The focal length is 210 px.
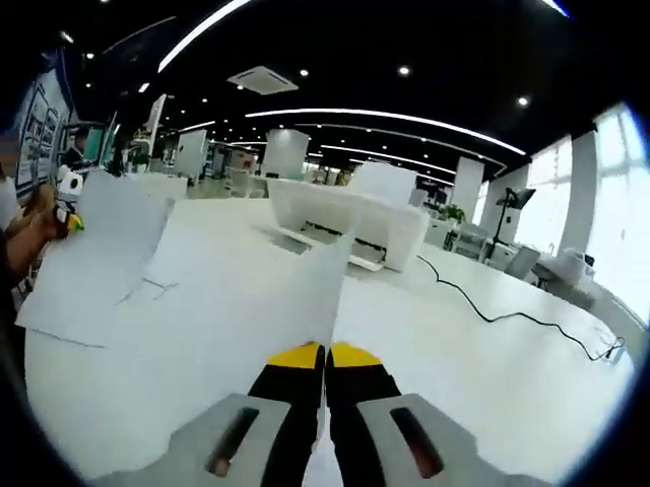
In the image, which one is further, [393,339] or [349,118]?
[349,118]

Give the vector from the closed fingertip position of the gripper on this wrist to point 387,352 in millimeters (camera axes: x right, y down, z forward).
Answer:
(60, 64, 85)

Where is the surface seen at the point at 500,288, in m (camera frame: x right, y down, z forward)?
(0.564, 0.133, 0.503)

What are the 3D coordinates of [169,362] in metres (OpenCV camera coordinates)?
(-0.134, 0.100, 0.128)

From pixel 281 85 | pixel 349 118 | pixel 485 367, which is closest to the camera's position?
pixel 485 367

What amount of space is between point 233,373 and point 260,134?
6015 mm

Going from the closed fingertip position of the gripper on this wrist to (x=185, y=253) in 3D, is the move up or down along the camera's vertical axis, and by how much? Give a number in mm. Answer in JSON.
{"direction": "up", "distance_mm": 44}

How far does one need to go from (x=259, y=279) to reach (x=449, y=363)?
0.956ft

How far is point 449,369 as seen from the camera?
187mm

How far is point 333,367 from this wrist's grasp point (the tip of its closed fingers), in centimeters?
4.7

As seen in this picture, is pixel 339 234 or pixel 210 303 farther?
pixel 339 234

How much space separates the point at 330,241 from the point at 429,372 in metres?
0.395

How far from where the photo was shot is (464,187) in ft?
14.488

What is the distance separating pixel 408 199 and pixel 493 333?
1.626 feet

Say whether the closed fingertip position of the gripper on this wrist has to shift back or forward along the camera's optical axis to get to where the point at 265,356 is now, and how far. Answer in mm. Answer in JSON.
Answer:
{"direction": "forward", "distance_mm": 49}

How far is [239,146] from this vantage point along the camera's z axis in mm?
5007

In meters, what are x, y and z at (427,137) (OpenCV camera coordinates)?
(2.430, -2.587, 4.147)

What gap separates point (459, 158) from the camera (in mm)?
4502

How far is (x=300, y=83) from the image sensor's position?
2.802 metres

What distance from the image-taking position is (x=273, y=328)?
0.220 meters

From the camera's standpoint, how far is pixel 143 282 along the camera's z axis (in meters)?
0.215

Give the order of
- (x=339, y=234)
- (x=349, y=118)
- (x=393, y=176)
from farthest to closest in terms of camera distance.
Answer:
(x=349, y=118) → (x=393, y=176) → (x=339, y=234)

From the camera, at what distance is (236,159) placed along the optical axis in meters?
4.845

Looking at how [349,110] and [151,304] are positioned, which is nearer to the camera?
[151,304]

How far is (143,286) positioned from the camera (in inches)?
8.13

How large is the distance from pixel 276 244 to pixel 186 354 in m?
0.362

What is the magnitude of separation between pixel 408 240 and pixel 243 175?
3642 mm
